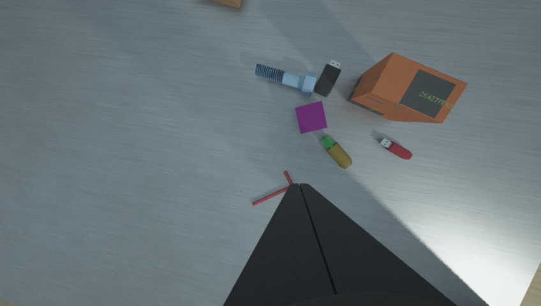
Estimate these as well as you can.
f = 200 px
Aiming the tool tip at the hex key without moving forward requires 8mm to the left and 101mm down.
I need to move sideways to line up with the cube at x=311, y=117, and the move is 31mm to the right.
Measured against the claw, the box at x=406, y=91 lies right.
